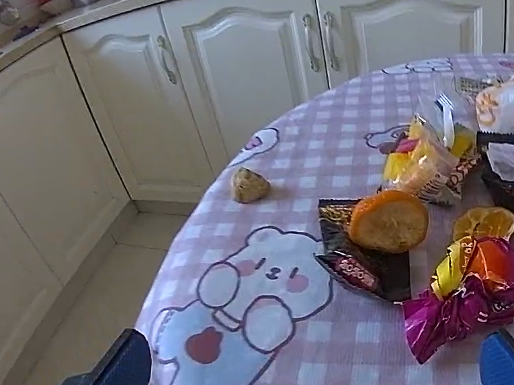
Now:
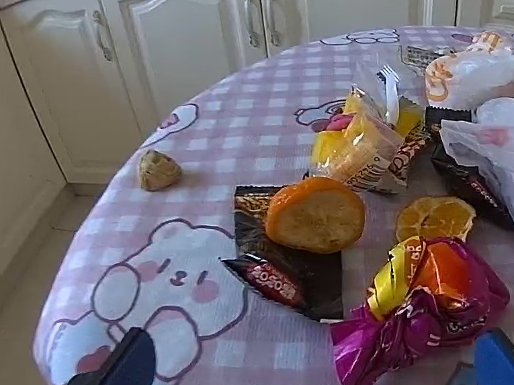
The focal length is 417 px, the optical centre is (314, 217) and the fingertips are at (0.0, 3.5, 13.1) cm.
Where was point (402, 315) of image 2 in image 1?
[458, 296]
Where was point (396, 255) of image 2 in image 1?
[453, 250]
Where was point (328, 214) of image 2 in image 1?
[399, 220]
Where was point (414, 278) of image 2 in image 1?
[467, 267]
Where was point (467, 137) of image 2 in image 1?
[508, 157]
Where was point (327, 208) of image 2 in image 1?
[397, 215]
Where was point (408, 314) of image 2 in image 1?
[463, 295]
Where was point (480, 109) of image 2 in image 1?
out of view
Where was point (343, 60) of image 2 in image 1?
[403, 89]
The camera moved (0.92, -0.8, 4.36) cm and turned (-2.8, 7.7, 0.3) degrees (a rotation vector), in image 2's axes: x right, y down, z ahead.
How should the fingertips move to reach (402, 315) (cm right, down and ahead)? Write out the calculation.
Match in image 1: (458, 296)
Lens distortion: small
With the camera's turn undone = (458, 296) rotated by (2.8, -7.7, -0.3) degrees = (397, 272)
Parallax in y = 272 - 315 = -43 px
Pixels from centre = 272 - 217 = 55 px
Depth = (focal length * move down - pixels from centre * move ahead) / parallax = (417 * (-0.8) - 55 * 4.36) / (-43) = (-333.6 - 239.8) / (-43) = -573.4 / (-43) = 13.3 cm
Right of the camera = (x - centre x) * depth / focal length = (402 - 314) * 13.3 / 417 = 2.8 cm
Down from the camera = (y - centre y) * depth / focal length = (315 - 217) * 13.3 / 417 = 3.1 cm
From the fingertips = (right, down, depth) - fingertips = (2.8, 3.1, 13.3) - (0.0, 3.5, 13.1) = (2.8, -0.4, 0.2) cm
Between the fingers? maybe
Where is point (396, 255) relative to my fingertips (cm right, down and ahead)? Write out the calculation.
Match in image 1: (453, 250)
Lens distortion: small
With the camera's turn undone = (453, 250) rotated by (2.8, -7.7, -0.3) degrees = (393, 228)
Parallax in y = 228 - 255 = -27 px
Pixels from centre = 228 - 217 = 11 px
Depth = (focal length * move down - pixels from centre * move ahead) / parallax = (417 * (-0.8) - 11 * 4.36) / (-27) = (-333.6 - 47.96) / (-27) = -381.56 / (-27) = 14.1 cm
Right of the camera = (x - centre x) * depth / focal length = (396 - 314) * 14.1 / 417 = 2.8 cm
Down from the camera = (y - centre y) * depth / focal length = (255 - 217) * 14.1 / 417 = 1.3 cm
From the fingertips = (right, down, depth) - fingertips = (2.8, 1.3, 14.1) - (0.0, 3.5, 13.1) = (2.8, -2.2, 1.0) cm
Between the fingers? no
